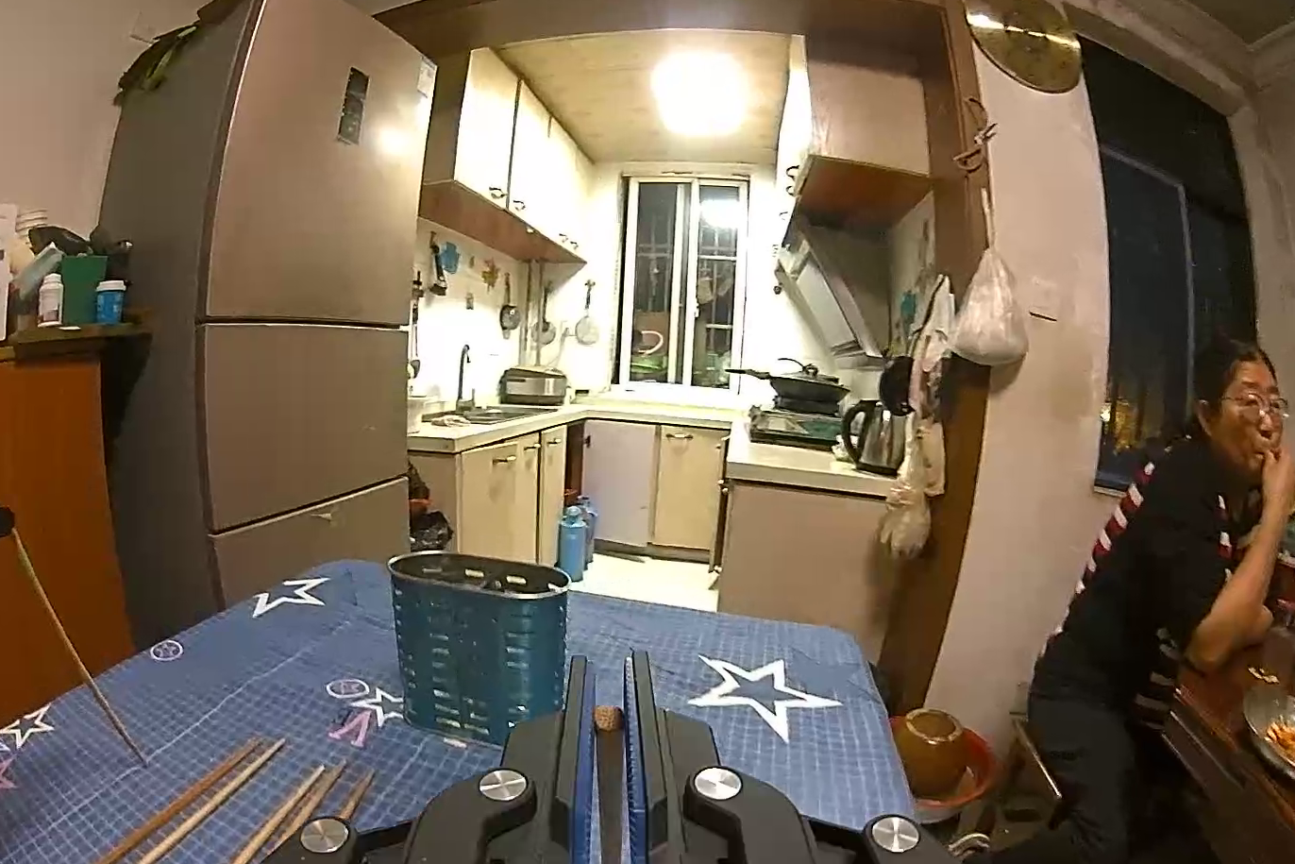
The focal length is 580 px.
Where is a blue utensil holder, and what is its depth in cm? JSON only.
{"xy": [478, 622], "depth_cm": 42.0}
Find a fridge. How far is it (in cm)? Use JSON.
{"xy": [263, 178], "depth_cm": 74.0}
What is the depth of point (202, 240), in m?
0.691
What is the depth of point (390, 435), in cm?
123.4
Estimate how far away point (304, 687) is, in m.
0.494
